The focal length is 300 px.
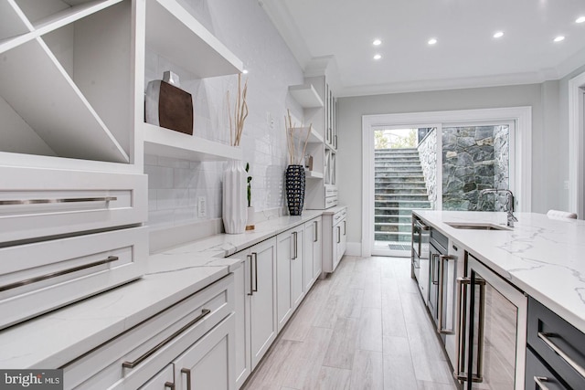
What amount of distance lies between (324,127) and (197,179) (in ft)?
8.99

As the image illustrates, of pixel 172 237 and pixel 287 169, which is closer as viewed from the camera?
pixel 172 237

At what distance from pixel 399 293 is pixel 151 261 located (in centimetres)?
279

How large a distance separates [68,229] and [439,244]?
2182 mm

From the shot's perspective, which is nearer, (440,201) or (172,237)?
(172,237)

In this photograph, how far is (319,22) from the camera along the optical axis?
316cm

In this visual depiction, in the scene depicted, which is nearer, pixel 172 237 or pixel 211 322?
pixel 211 322

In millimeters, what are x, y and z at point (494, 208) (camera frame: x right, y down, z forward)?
(3189, 217, 4805)

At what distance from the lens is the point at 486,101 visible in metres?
4.70

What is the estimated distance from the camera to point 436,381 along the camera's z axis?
1.76 meters

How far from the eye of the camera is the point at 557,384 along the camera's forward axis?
0.75 metres

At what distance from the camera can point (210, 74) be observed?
1.73 metres

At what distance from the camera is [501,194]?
4613 mm

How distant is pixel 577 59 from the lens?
12.9ft

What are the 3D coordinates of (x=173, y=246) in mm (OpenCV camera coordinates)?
(-591, 253, 1504)

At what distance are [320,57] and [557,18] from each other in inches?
98.2

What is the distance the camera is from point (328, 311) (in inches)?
108

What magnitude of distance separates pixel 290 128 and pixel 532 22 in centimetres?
275

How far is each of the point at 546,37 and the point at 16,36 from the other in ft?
15.6

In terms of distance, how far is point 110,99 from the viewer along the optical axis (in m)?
0.97

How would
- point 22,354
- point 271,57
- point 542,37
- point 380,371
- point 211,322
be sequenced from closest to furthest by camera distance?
point 22,354 < point 211,322 < point 380,371 < point 271,57 < point 542,37

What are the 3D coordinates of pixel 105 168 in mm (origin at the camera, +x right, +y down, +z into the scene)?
(-526, -75, 855)

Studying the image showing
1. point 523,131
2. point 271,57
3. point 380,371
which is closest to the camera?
point 380,371
